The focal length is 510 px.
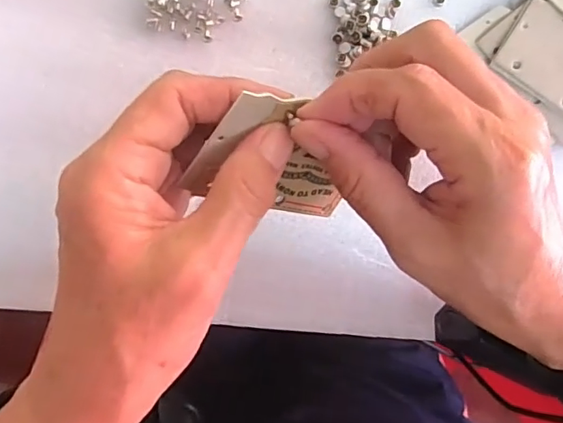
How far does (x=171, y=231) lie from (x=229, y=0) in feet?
0.53

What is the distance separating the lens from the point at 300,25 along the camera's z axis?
284 mm

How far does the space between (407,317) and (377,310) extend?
0.02 meters

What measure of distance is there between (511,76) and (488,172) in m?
0.16

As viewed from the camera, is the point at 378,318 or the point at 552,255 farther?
the point at 378,318

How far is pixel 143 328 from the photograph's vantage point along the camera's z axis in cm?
17.3

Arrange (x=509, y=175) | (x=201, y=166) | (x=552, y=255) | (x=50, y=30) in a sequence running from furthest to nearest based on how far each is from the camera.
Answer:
(x=50, y=30), (x=201, y=166), (x=552, y=255), (x=509, y=175)

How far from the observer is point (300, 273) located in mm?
285

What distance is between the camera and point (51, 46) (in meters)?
0.28

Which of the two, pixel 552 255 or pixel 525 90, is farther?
pixel 525 90

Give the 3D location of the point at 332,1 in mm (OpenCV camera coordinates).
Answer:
(29, -121, 284)

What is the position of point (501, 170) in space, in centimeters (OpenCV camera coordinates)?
(6.9, -1.3, 15.6)

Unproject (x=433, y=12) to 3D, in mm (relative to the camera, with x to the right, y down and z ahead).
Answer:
(90, -117, 289)

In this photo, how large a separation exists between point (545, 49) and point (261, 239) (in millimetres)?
196

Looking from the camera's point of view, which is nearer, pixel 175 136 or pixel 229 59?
pixel 175 136

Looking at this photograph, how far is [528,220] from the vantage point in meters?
0.17

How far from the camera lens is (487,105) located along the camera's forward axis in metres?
0.17

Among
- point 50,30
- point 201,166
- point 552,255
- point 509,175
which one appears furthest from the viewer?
point 50,30

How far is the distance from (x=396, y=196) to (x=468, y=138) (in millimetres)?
37

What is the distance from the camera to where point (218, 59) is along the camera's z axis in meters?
0.28

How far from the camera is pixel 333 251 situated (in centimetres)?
28.3

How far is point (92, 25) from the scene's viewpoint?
278 millimetres

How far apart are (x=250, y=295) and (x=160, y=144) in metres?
0.13
